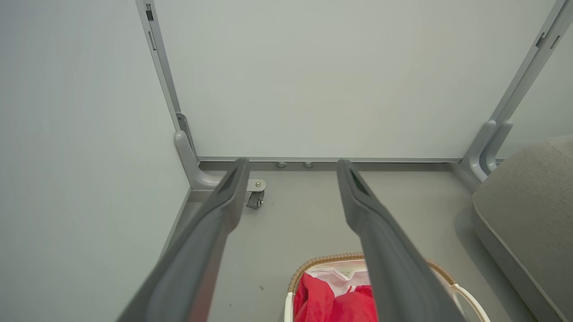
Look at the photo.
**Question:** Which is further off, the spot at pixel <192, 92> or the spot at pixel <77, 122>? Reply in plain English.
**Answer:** The spot at pixel <192, 92>.

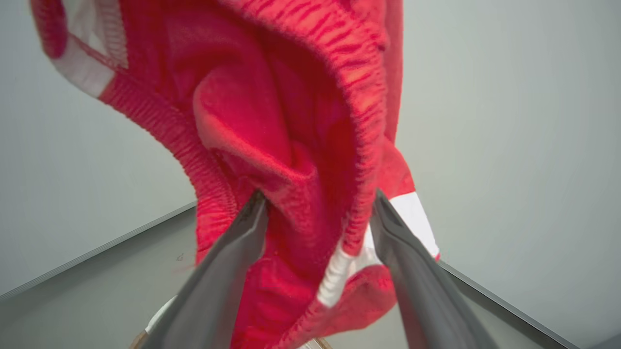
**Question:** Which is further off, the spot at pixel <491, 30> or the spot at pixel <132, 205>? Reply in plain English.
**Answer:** The spot at pixel <132, 205>.

